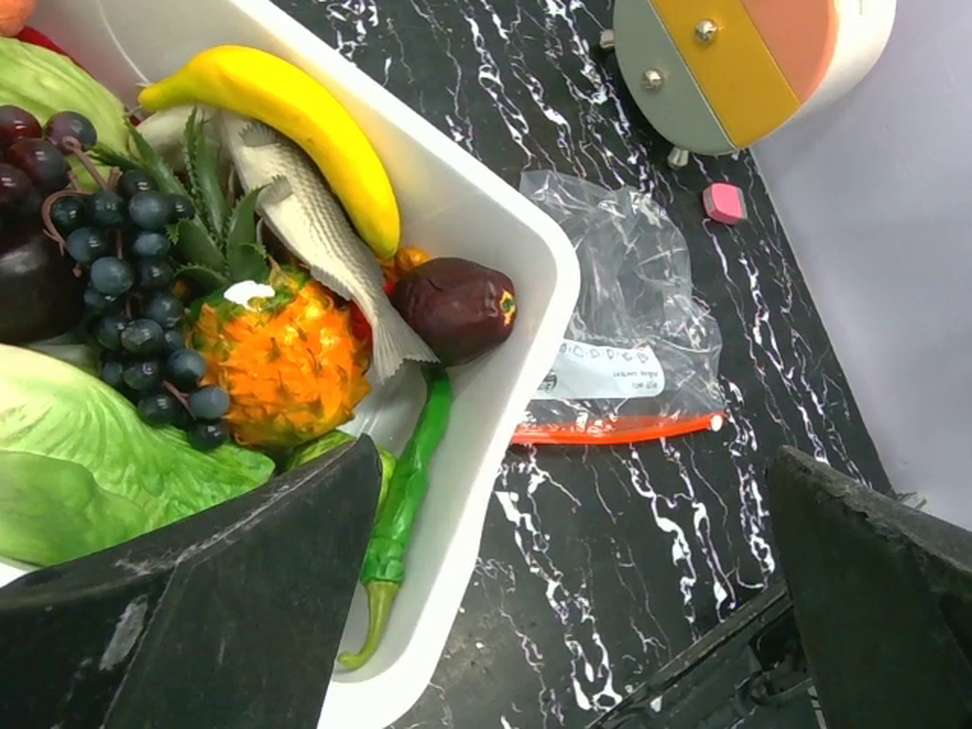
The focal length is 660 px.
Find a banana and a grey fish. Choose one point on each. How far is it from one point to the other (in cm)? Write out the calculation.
Banana: pixel (237, 79), depth ≈ 34.2 cm
Grey fish: pixel (301, 211), depth ≈ 37.3 cm
Difference in the image plane ≈ 6.6 cm
Depth difference = 37.3 − 34.2 = 3.1 cm
Total distance = √(difference in the image plane² + depth difference²) = √(6.6² + 3.1²) = 7.3 cm
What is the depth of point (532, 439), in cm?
50.9
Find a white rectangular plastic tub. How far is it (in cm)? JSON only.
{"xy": [131, 38], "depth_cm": 39.3}
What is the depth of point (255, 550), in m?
0.09
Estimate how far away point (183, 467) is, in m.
0.33
